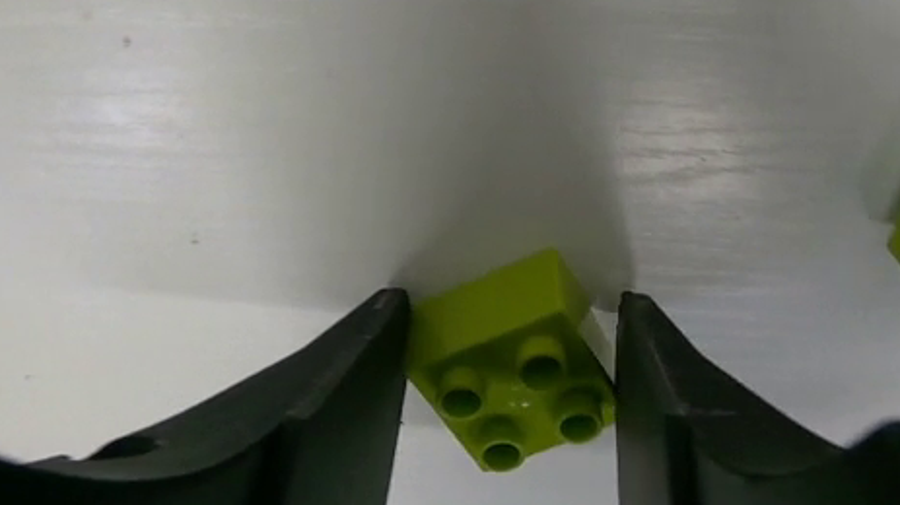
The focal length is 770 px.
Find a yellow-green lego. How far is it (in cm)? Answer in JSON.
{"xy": [508, 354], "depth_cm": 13.7}
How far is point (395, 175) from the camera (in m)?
0.136
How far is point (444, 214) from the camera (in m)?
0.141
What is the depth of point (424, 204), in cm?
13.9
